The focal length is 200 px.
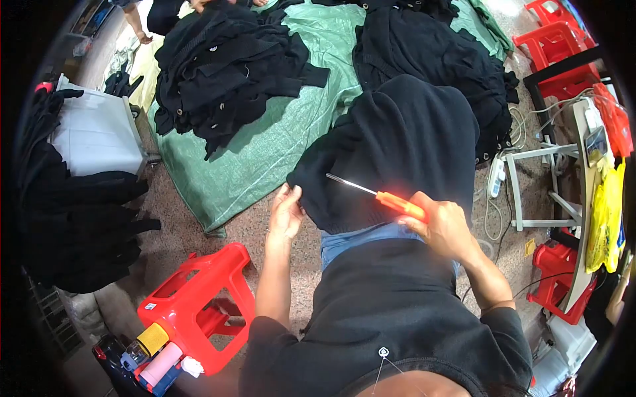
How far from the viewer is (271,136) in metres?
0.75

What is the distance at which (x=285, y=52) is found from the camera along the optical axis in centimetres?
63.0

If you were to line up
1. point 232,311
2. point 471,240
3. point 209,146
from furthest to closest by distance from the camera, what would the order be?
point 232,311 > point 209,146 > point 471,240

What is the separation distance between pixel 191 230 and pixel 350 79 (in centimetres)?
99.5

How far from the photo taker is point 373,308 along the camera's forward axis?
22.6 centimetres

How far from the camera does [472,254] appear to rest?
243mm

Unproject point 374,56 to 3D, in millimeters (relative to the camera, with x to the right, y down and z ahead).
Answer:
(170, -524, 579)

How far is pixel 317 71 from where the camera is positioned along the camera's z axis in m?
0.68

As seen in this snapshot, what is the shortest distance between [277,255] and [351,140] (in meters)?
0.29

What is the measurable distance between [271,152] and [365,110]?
0.49m

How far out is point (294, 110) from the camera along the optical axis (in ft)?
2.37

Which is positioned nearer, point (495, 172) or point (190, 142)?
point (495, 172)

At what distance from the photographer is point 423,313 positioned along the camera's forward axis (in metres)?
0.21

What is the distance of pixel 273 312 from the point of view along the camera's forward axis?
353 millimetres

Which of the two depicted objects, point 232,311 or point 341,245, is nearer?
point 341,245

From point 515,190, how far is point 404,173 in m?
0.73

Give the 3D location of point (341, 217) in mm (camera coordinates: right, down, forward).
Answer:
(28, 31, 410)

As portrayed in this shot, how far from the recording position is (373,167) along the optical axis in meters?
0.36

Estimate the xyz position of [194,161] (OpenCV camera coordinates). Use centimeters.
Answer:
(-61.4, -19.1, 78.4)

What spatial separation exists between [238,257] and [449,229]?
0.79 metres

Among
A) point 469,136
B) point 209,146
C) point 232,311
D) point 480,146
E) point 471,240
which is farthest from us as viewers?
point 232,311

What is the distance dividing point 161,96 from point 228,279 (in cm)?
79.1

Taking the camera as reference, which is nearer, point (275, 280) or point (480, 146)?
point (275, 280)
